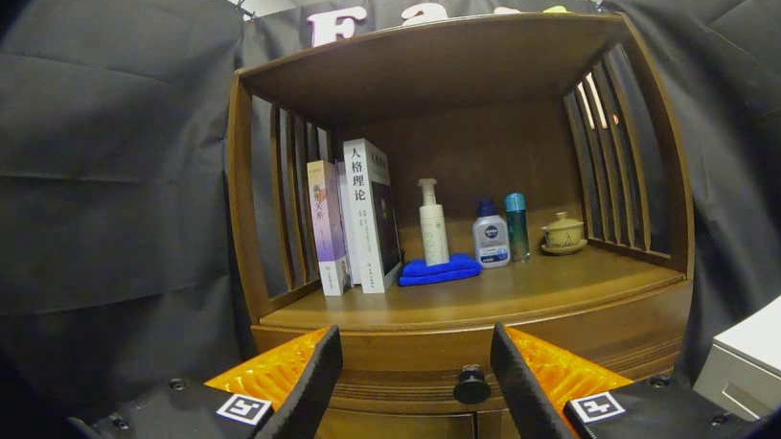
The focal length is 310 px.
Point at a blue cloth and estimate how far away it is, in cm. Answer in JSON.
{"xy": [420, 273], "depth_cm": 48.4}
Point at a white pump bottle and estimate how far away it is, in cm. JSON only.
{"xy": [433, 211], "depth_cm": 55.2}
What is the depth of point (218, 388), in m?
0.071
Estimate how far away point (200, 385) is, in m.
0.064
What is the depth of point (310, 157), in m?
0.558
